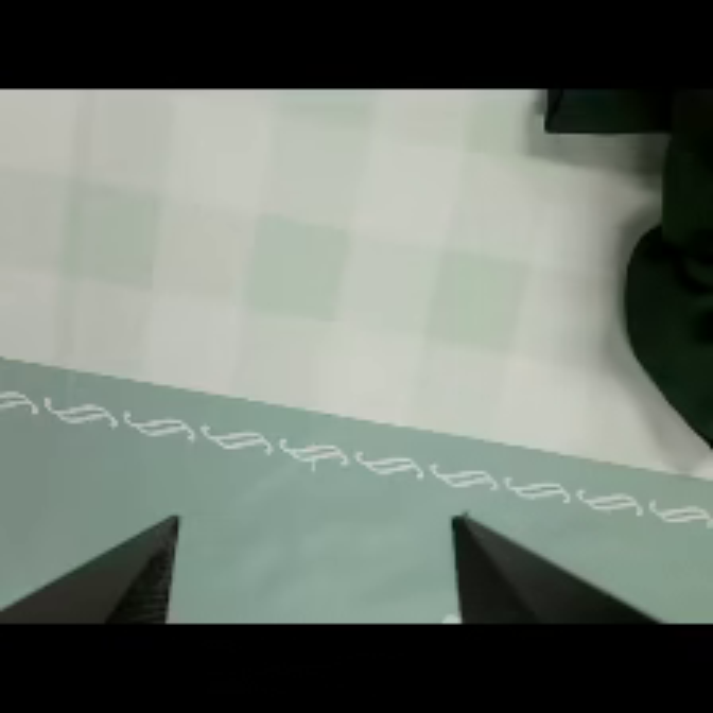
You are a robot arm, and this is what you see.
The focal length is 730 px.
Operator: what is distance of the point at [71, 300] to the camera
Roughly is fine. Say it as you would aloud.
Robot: thirteen inches
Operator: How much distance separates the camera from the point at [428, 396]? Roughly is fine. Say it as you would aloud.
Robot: thirteen inches
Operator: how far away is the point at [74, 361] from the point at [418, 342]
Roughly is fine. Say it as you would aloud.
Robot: six inches
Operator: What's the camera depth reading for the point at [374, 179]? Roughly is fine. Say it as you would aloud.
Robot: twelve inches
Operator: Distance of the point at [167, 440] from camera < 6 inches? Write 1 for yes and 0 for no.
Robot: 0
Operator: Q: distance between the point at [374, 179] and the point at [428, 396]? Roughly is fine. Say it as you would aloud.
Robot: four inches
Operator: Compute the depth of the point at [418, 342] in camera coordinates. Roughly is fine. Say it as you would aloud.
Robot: thirteen inches
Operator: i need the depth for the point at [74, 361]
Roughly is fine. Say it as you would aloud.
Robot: thirteen inches
